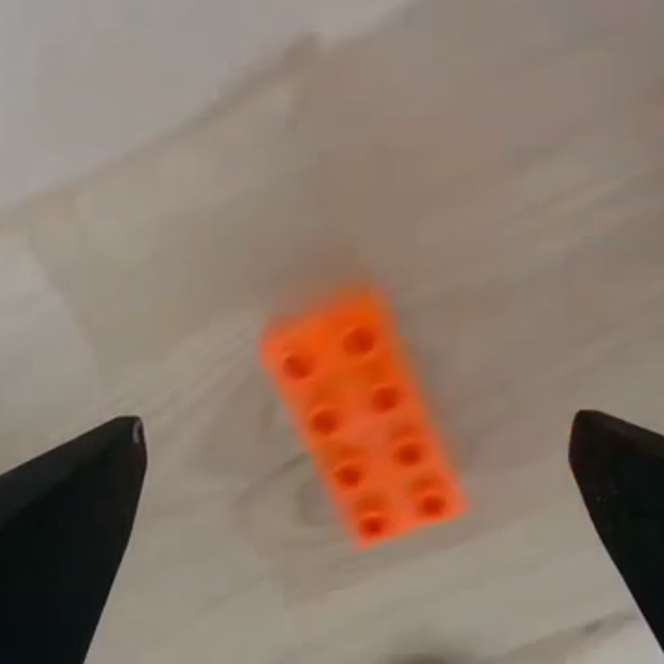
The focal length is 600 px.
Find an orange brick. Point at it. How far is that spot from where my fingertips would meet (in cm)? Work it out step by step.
Where the fingertips would meet: pixel (359, 442), depth ≈ 11.0 cm
Orange brick: pixel (364, 425), depth ≈ 15.1 cm
Forward = object depth - fingertip depth = 15.1 - 11.0 = 4.1 cm
Right of the fingertips ≈ 0.5 cm
Down from the fingertips ≈ 0.3 cm
Total distance = √(forward² + right² + down²) = √(4.1² + 0.5² + 0.3²) = 4.1 cm
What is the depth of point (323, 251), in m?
0.157
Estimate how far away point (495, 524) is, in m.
0.181
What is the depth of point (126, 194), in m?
0.154
